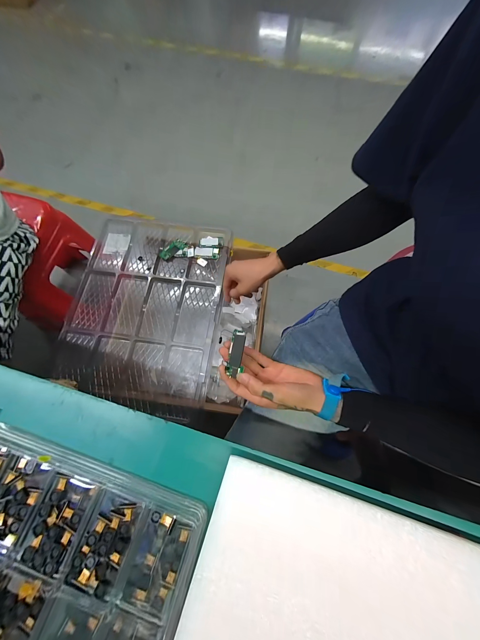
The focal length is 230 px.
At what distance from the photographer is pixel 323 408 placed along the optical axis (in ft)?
1.104

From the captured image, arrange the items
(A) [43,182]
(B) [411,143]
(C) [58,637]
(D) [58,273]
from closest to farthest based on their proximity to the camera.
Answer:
(C) [58,637] < (B) [411,143] < (D) [58,273] < (A) [43,182]

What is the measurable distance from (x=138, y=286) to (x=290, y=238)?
30.84 inches

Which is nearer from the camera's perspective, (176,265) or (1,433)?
(1,433)

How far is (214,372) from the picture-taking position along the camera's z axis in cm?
76.6

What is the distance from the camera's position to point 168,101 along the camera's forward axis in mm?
1542

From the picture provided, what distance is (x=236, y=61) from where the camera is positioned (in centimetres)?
138.6

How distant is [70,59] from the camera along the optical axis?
1442 mm

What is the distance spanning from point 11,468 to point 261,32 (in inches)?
117.57

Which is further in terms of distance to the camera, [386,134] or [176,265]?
[176,265]

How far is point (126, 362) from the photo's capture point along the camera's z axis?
1.911ft

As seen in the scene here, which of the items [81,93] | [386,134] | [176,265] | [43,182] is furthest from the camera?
[81,93]

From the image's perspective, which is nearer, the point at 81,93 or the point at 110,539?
the point at 110,539

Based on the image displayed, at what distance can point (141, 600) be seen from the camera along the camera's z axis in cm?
16.7

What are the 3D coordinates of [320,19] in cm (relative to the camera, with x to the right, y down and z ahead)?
(59.4, -222.1, 172.4)

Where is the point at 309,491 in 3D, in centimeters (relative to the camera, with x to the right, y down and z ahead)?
(5.5, 13.5, 18.4)

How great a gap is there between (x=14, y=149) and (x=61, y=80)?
61.5cm

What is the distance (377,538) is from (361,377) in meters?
0.233

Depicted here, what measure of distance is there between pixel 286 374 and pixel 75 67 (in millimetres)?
2281

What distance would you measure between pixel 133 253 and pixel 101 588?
0.674 metres

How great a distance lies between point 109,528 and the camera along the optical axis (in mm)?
177

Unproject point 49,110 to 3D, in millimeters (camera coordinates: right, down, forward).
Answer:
(-1246, -1370, 1523)

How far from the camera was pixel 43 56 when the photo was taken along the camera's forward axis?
1.418 m
